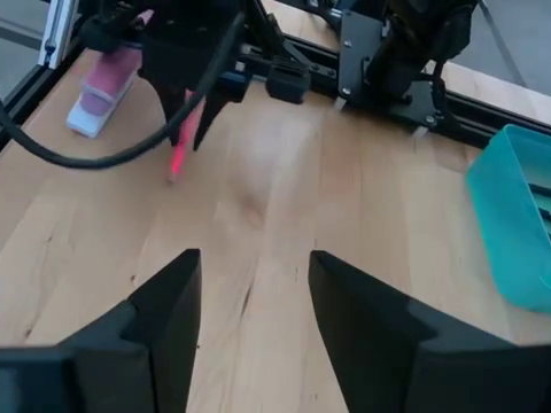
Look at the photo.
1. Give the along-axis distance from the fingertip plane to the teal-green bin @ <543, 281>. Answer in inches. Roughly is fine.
approximately 7 in
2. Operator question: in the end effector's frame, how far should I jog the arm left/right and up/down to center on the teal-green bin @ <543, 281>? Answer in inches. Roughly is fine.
right by 10 in / down by 4 in
